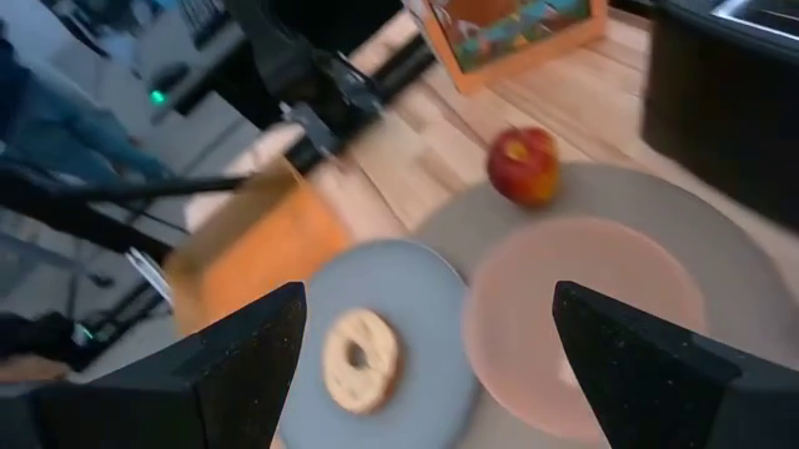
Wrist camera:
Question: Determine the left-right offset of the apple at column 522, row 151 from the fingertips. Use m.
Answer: 0.107 m to the right

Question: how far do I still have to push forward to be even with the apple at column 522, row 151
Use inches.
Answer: Around 11.5 in

